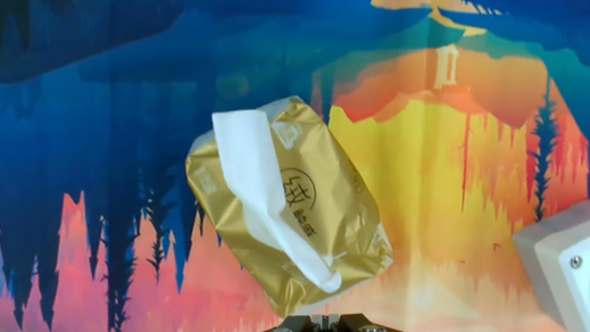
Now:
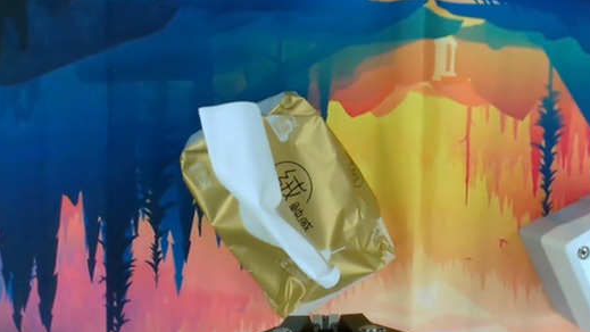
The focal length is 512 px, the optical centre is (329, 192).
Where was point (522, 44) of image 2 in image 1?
[521, 55]
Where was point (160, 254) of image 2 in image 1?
[162, 253]
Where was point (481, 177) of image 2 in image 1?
[477, 184]
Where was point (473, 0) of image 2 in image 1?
[476, 10]
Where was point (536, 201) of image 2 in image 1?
[529, 208]
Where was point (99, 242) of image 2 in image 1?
[101, 241]
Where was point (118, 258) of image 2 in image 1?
[120, 257]
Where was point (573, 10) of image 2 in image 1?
[572, 22]
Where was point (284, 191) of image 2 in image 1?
[288, 197]
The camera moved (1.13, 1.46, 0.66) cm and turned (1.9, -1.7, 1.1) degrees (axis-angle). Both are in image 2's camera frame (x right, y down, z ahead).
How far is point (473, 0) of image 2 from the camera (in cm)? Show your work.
In image 1: (476, 10)
Lens distortion: small
With the camera's turn undone = (476, 10) rotated by (-1.9, 1.7, -1.1) degrees = (487, 24)
Disparity in y = 24 - 0 = 24 px
Pixels from centre = 24 - 192 = -168 px
Depth = (focal length * move down - pixels from centre * move ahead) / disparity = (512 * 1.46 - (-168) * 0.66) / 24 = (747.52 - (-110.88)) / 24 = 858.4 / 24 = 35.8 cm
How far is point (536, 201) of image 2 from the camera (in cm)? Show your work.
In image 1: (529, 208)
Lens distortion: small
With the camera's turn undone = (529, 208) rotated by (-1.9, 1.7, -1.1) degrees = (547, 221)
Disparity in y = 221 - 201 = 20 px
Pixels from centre = 221 - 192 = 29 px
Depth = (focal length * move down - pixels from centre * move ahead) / disparity = (512 * 1.46 - 29 * 0.66) / 20 = (747.52 - 19.14) / 20 = 728.38 / 20 = 36.4 cm
